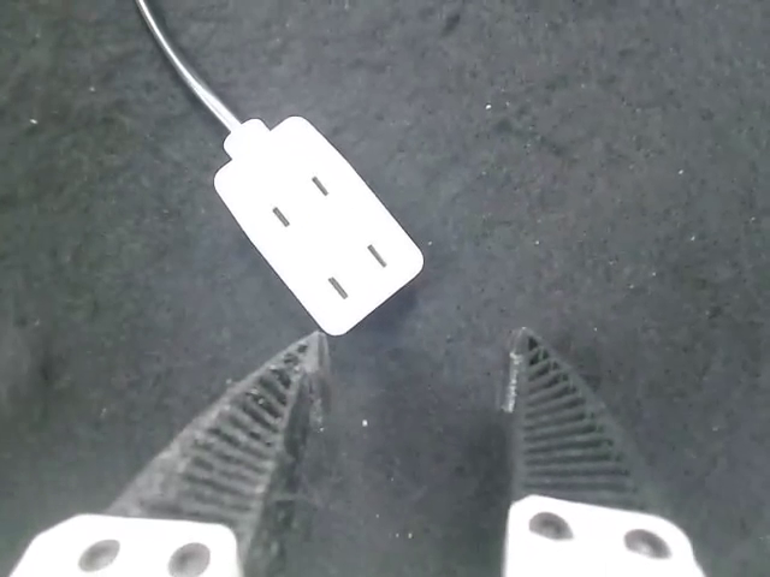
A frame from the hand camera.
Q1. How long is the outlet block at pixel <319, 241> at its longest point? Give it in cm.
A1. around 5.6 cm

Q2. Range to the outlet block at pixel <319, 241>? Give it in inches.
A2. Roughly 5.1 in from the viewpoint.

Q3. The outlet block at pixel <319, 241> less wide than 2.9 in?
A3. yep

